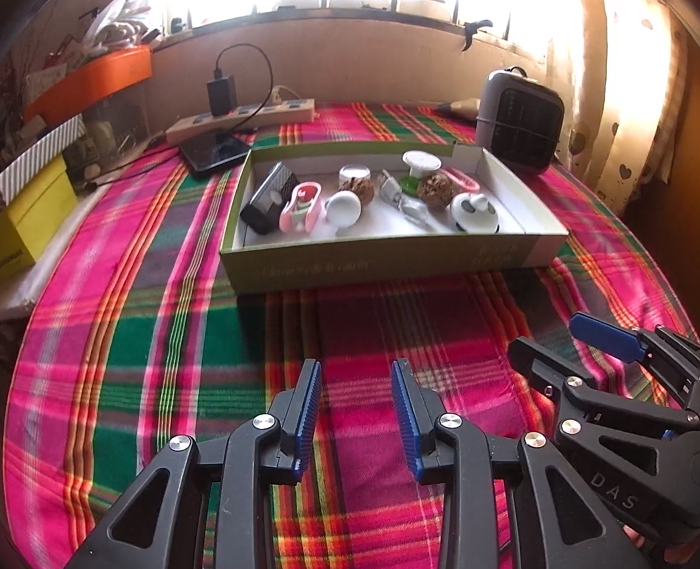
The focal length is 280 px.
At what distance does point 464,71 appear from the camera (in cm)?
46.6

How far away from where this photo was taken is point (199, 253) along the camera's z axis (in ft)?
0.620

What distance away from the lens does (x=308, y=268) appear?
15.4 centimetres

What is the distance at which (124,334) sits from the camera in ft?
0.462

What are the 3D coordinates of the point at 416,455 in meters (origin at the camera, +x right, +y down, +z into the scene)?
(0.019, 0.048, 0.068)

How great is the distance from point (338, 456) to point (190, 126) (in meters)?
0.484

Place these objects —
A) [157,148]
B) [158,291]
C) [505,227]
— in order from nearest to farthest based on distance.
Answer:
1. [158,291]
2. [505,227]
3. [157,148]

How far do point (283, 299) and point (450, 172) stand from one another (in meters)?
0.204

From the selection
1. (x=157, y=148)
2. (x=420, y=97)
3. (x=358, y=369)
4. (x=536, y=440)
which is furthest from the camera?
(x=420, y=97)

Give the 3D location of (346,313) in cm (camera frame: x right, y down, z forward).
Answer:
(-0.2, 1.6, 15.9)

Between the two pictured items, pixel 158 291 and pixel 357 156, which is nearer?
pixel 158 291

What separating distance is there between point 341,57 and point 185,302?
55.4 cm

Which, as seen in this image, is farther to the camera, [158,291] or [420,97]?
[420,97]

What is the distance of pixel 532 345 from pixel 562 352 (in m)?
0.060

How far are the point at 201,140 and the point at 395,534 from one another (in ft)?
1.511

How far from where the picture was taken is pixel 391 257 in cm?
15.8

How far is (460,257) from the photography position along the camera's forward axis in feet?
0.550

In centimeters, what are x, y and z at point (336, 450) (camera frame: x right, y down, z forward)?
(-0.6, 7.3, 11.0)

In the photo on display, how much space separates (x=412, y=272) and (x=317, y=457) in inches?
4.60

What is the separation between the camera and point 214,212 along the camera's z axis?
0.223 m

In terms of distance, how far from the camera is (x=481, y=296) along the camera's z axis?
0.557ft

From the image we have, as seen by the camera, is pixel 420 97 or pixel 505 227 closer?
pixel 505 227

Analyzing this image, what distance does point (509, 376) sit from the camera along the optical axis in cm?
13.3
